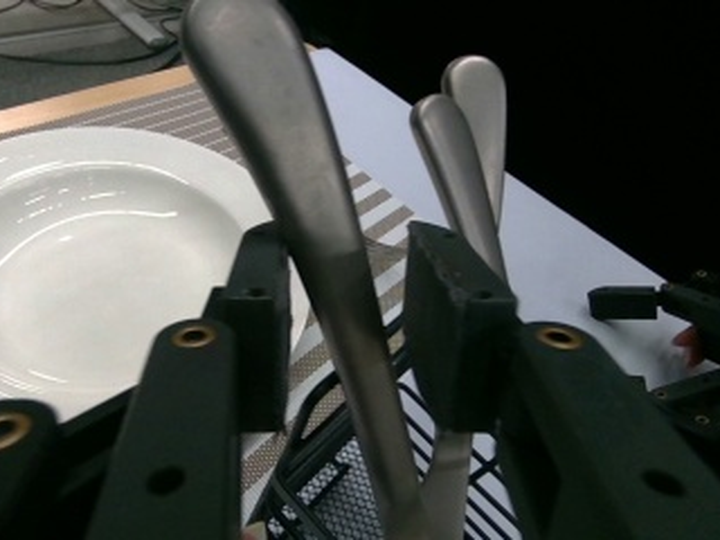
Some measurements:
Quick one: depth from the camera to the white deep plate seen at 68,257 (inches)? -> Maybe 10.0 inches.
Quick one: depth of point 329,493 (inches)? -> Maybe 9.0 inches.
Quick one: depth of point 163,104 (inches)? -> Maybe 14.8 inches.
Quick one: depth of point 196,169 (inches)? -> Maybe 11.6 inches.
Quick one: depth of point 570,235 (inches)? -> Maybe 16.3 inches.
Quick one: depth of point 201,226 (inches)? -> Maybe 11.3 inches.
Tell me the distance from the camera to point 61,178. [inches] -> 10.4 inches, roughly.
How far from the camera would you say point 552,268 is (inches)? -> Estimated at 15.0 inches.
